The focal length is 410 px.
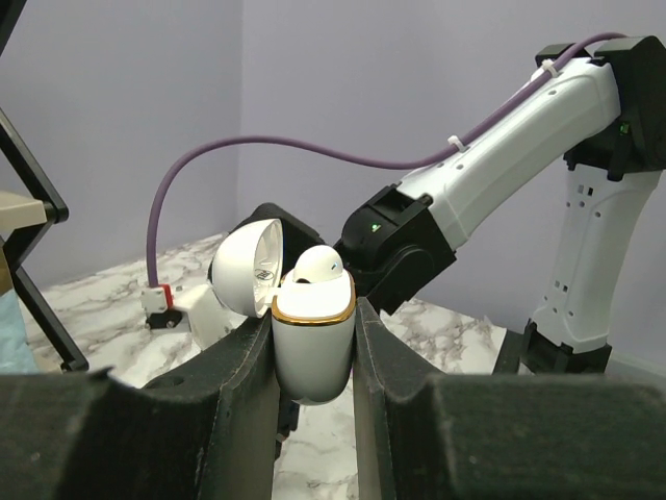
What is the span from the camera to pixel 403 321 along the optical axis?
74.4 centimetres

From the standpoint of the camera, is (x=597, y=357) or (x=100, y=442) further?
(x=597, y=357)

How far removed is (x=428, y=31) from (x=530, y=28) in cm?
17.2

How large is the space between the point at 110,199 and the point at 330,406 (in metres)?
0.570

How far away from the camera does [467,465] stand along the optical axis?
30mm

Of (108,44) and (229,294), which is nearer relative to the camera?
(229,294)

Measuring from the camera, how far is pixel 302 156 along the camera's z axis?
937mm

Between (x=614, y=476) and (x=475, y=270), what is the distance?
2.686 feet

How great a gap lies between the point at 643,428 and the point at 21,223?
487 mm

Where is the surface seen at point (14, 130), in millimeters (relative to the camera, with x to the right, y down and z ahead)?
(-348, -134, 436)

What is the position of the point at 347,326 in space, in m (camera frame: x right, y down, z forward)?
(0.003, 0.018, 0.105)

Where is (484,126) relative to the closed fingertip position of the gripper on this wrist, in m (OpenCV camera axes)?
(0.126, -0.122, 0.176)

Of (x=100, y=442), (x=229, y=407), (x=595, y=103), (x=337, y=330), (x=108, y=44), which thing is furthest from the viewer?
(x=108, y=44)

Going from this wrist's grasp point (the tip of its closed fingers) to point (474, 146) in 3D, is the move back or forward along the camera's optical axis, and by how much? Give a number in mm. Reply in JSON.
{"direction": "forward", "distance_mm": 169}

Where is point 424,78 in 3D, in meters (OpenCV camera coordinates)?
(0.164, -0.328, 0.755)

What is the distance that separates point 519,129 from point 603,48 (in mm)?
89

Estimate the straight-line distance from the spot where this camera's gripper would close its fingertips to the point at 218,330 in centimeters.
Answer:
23.2

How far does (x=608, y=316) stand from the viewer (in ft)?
1.397

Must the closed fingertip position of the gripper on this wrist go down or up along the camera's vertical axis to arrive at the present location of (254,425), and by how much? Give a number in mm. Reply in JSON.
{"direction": "down", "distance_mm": 18}

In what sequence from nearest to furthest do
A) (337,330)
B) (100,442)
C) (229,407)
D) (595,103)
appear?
(100,442) → (229,407) → (337,330) → (595,103)

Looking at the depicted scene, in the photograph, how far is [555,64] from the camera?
328 millimetres

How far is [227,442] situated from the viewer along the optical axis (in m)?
0.066

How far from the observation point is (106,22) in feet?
2.194

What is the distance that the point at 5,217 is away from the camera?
0.376m

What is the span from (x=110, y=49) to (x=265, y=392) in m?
0.790

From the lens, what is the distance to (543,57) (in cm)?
35.1

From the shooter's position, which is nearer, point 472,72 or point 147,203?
point 472,72
